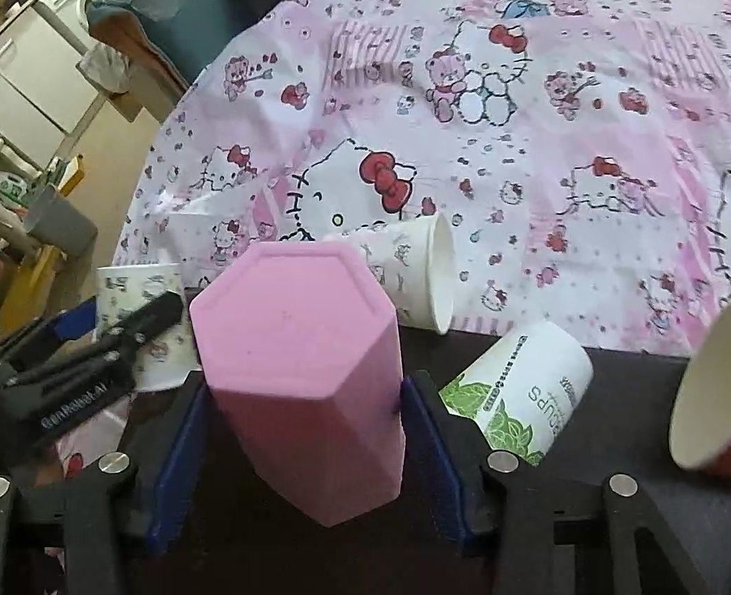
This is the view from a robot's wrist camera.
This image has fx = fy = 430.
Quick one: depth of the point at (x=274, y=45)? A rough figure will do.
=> 382 mm
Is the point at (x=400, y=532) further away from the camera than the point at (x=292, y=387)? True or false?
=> True
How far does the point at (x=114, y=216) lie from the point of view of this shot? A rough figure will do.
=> 1360 mm
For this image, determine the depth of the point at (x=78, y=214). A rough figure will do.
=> 1276 mm
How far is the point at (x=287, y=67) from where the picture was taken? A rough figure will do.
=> 388 mm
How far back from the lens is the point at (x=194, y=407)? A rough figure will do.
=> 95 mm
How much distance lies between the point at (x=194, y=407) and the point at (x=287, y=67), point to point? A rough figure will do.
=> 394 mm
